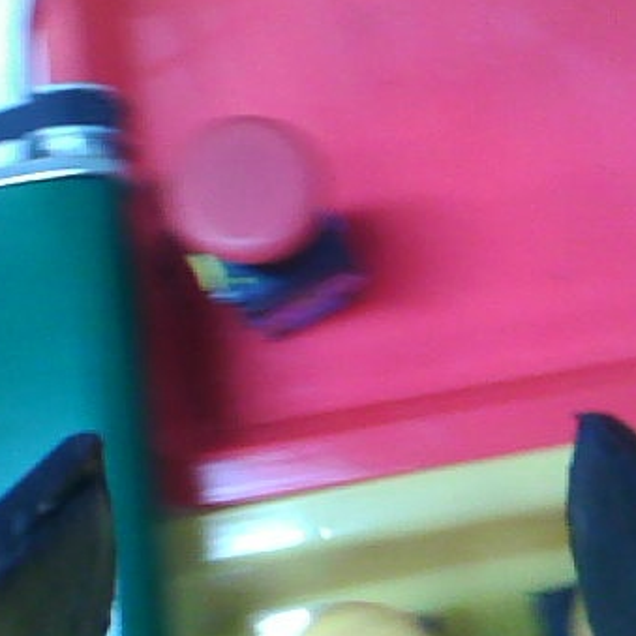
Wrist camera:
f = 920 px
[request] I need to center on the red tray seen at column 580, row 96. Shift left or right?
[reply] right
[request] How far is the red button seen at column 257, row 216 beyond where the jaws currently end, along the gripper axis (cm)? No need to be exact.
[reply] 11
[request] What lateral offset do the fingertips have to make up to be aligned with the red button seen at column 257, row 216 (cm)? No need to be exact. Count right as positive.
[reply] -2
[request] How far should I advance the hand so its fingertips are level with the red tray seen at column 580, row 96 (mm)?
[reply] 210
